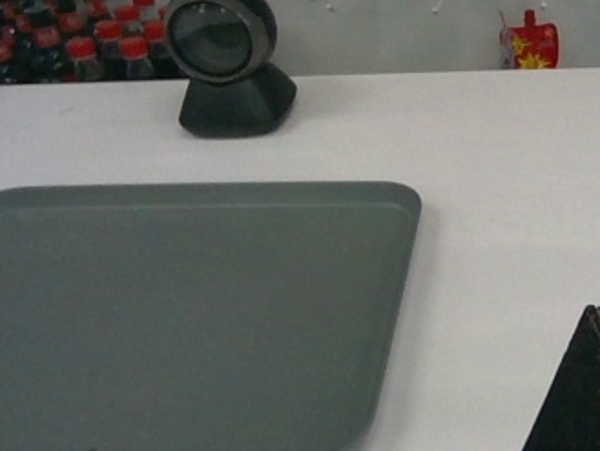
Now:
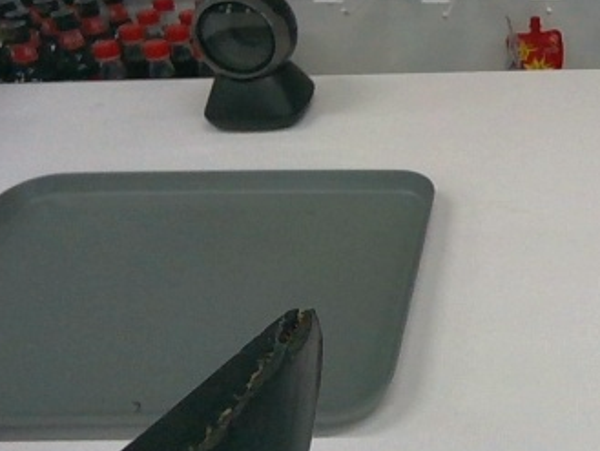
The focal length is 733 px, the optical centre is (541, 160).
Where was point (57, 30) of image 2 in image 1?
[31, 27]
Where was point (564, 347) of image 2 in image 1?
hidden
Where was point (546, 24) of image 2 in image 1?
[540, 18]
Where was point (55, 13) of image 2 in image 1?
[29, 9]
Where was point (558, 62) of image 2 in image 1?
[554, 58]
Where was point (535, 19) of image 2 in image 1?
[529, 12]
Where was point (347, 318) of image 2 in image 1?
[326, 349]
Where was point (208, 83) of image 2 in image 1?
[184, 85]
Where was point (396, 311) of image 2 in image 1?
[380, 341]
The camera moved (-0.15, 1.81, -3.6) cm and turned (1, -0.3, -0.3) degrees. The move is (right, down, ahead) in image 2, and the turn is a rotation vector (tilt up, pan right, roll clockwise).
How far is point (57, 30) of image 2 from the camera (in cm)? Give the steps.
Match in image 1: (31, 27)
Lens distortion: too large to triangulate
Depth by eye ≈ 106.2 cm
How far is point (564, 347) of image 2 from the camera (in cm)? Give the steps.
Match in image 1: hidden, so can't triangulate
Depth by eye ≈ 44.9 cm
